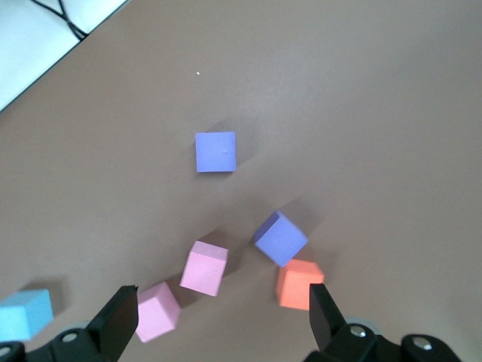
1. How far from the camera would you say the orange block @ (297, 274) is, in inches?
Roughly 18.5 inches.
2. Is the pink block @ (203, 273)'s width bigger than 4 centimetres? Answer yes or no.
Yes.
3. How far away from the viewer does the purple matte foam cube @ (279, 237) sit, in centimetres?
Depth: 46.3 centimetres.
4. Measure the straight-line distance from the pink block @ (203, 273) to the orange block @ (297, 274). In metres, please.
I get 0.151 metres.
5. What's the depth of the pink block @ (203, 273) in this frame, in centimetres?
Its depth is about 47.0 centimetres.
